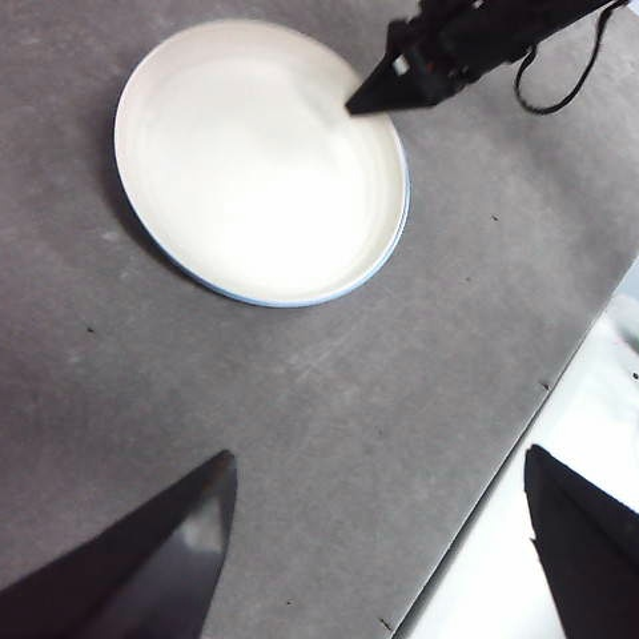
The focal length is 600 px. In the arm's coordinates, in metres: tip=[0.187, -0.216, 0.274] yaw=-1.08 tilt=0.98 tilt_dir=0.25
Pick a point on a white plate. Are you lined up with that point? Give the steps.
White plate: pixel (254, 160)
Spot straight below the gripper: (231, 622)
Error right in the image ≈ -0.026 m, after correcting for the viewing angle (in raw pixels, the point is right of the landing spot)
Error up in the image ≈ 0.321 m
Image right, in the arm's axes = (cos(yaw), sin(yaw)) = (cos(-1.08), sin(-1.08)) = (0.471, -0.882)
Image up, in the arm's axes = (-sin(yaw), cos(yaw)) = (0.882, 0.471)
Move = error right × image right + error up × image up = -0.026 × (0.471, -0.882) + 0.321 × (0.882, 0.471) = (0.271, 0.174) m
Goal = tip + move = (0.187, -0.216) + (0.271, 0.174) = (0.458, -0.042) m
Length of the move = √(0.271² + 0.174²) = 0.322 m
Lined up (within 0.02 m)? 0.322 ≥ 0.02, so no
